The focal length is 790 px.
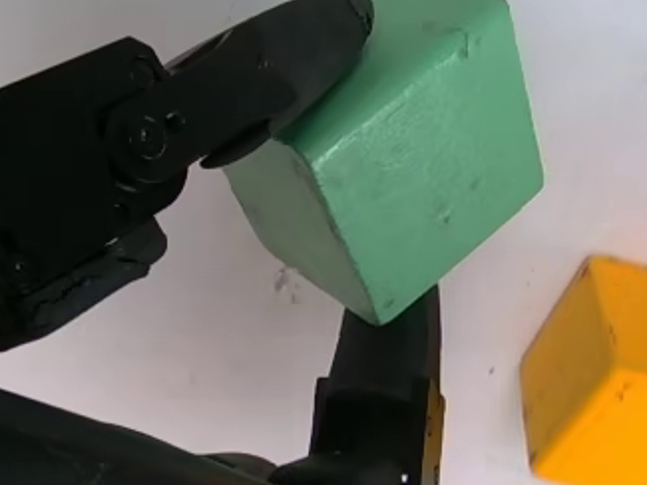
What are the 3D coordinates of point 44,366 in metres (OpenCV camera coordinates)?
(-0.105, 0.047, 0.285)

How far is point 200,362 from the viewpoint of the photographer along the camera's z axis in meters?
0.276

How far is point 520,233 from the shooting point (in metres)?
0.230

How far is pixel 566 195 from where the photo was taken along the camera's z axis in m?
0.221

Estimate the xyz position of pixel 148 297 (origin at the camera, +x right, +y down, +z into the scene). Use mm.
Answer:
(-59, 18, 259)

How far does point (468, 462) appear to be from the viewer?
29.8 centimetres

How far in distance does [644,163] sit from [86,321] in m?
0.181

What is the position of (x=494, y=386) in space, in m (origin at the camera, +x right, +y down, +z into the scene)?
(0.058, 0.049, 0.270)

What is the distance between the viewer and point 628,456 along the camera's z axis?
213mm

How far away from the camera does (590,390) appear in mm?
203

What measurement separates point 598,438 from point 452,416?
0.077 metres

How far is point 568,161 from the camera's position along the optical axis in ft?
0.704

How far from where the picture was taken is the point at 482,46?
0.422 feet

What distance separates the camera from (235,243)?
24.1 centimetres

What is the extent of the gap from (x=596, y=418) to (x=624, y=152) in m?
0.069

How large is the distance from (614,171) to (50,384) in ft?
0.690

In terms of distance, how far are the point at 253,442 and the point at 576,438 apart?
0.133 metres
